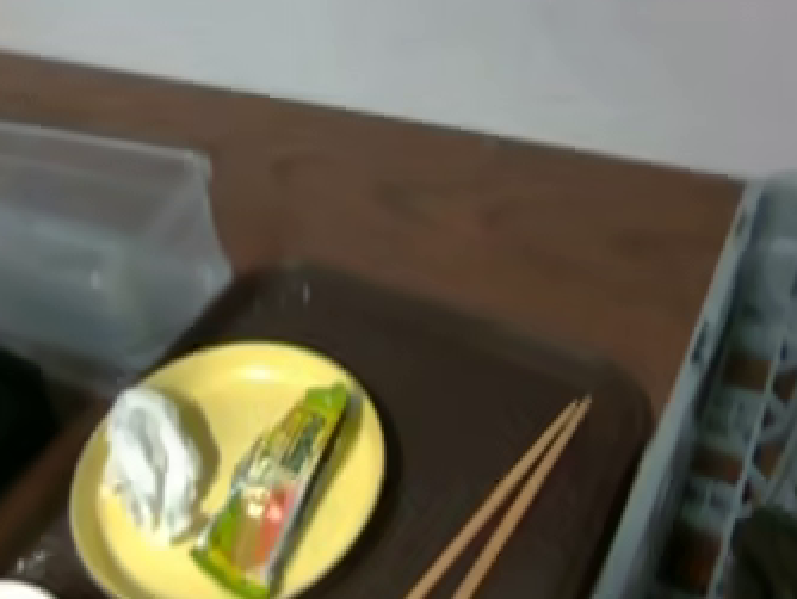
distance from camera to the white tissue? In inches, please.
It's 18.1 in away.
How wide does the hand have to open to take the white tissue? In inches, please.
Roughly 2.2 in.
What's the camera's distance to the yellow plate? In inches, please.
The depth is 20.3 in.
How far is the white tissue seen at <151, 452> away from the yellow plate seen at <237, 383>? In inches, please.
Straight line: 3.1 in.
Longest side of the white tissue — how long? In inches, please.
It's 3.4 in long.
